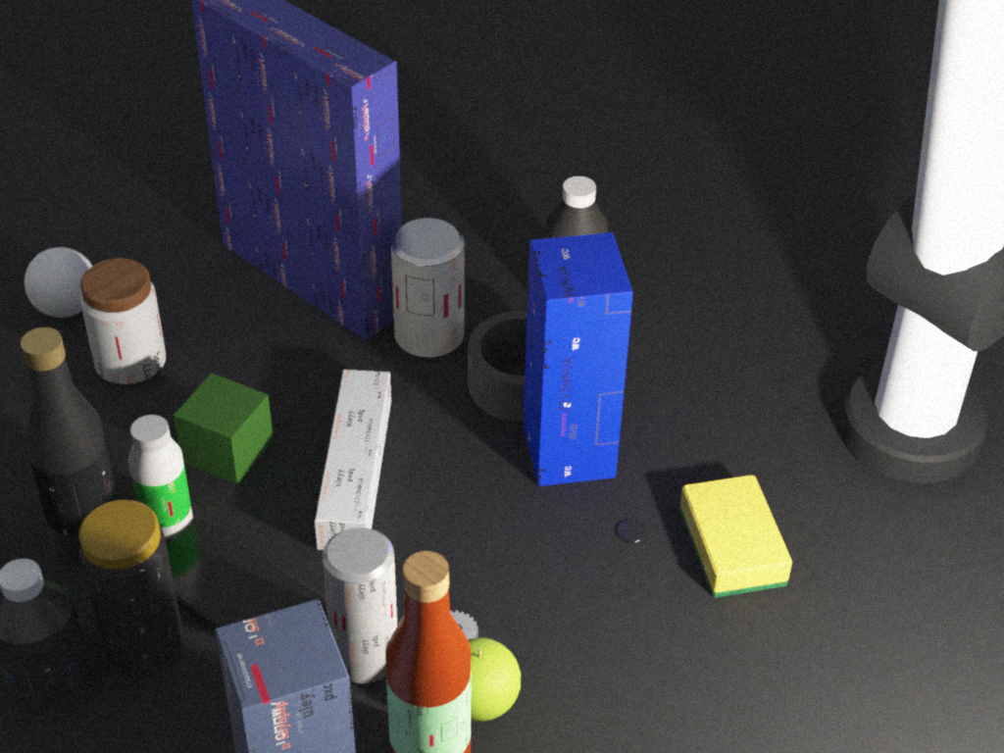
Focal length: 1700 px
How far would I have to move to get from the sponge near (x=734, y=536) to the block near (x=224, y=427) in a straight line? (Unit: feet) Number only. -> 1.4
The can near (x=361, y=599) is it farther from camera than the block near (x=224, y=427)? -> no
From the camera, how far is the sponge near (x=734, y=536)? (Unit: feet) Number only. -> 4.6
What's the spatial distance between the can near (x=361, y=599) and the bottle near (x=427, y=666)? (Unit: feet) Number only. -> 0.4
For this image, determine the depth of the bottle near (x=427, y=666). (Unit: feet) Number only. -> 3.8
